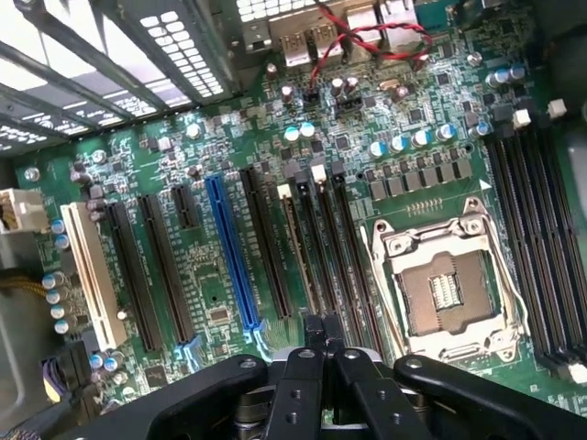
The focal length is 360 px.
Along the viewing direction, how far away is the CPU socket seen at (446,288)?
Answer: about 8.4in
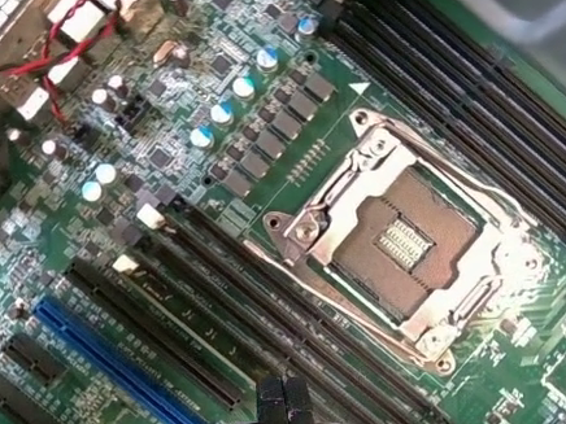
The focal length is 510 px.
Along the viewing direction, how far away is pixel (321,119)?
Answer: about 8.5in
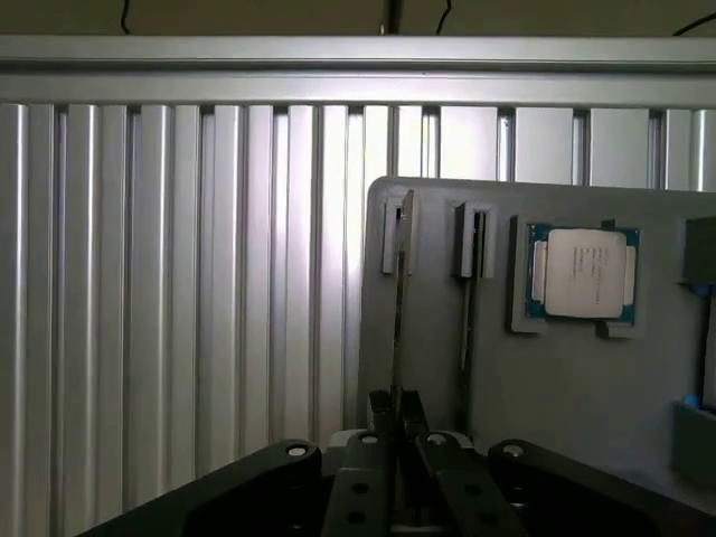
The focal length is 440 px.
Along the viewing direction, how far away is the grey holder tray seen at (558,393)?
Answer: about 8.7in
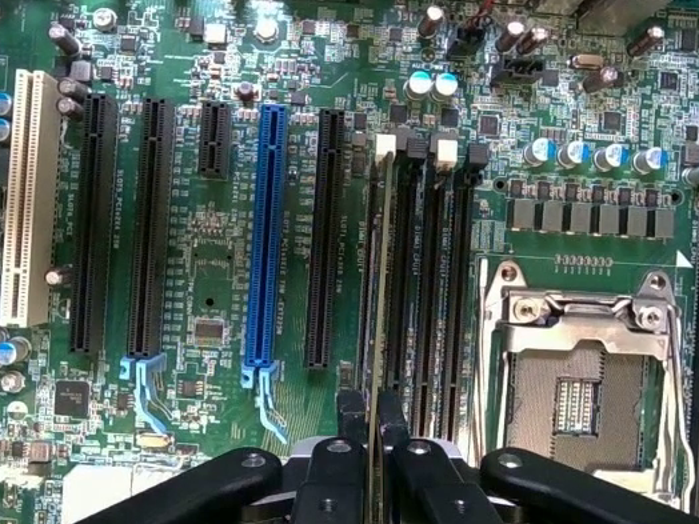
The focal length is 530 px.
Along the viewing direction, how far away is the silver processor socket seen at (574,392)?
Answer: about 7.6in
